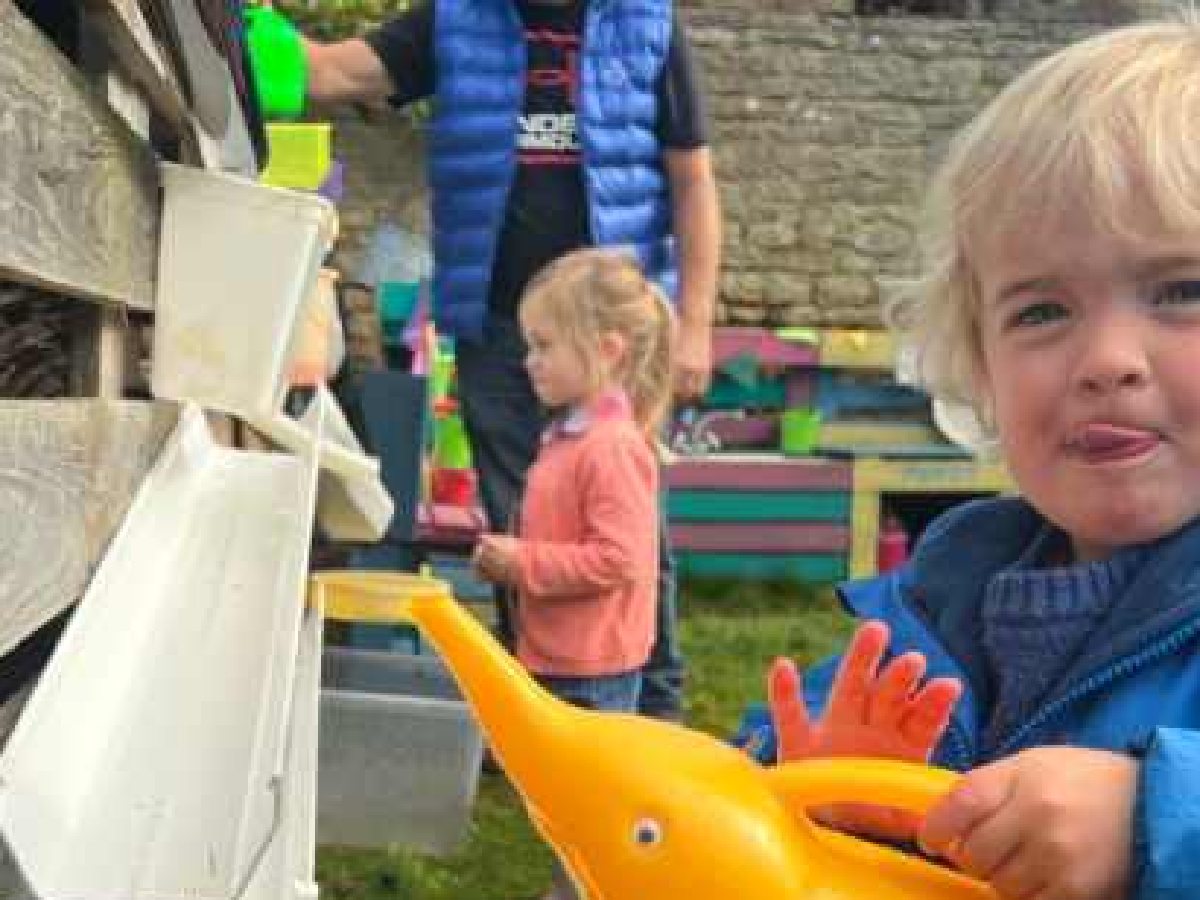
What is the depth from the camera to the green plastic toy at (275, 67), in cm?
342.6
